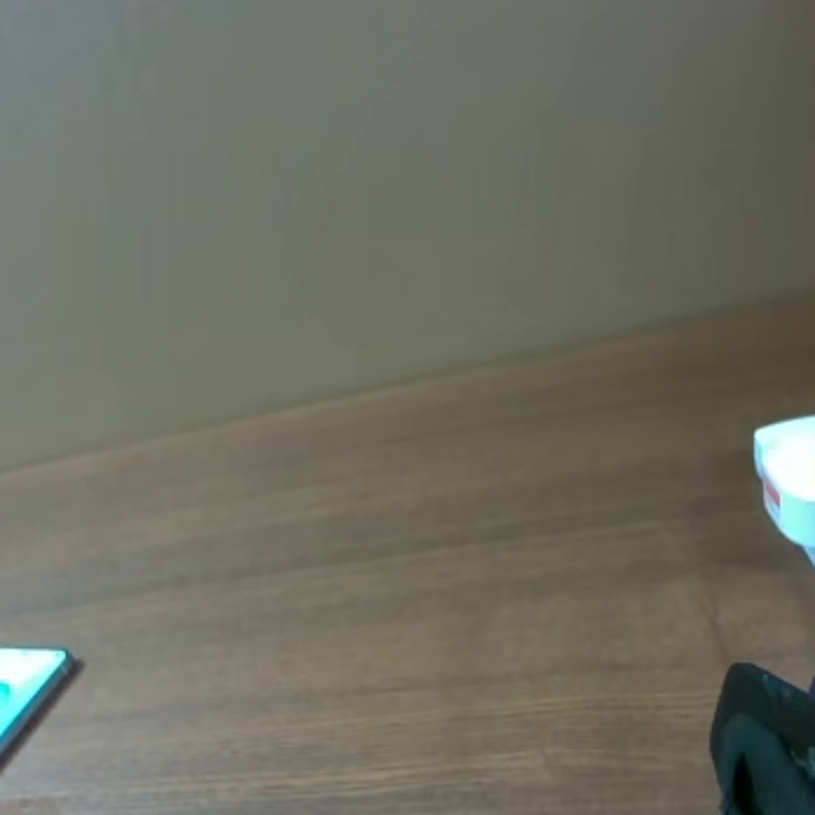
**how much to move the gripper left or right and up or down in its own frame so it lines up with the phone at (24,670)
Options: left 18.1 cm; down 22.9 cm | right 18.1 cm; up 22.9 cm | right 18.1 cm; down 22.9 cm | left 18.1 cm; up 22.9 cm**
left 18.1 cm; down 22.9 cm

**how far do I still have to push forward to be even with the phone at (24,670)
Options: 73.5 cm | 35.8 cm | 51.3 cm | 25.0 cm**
25.0 cm

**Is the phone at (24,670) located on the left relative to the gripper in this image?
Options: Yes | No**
Yes

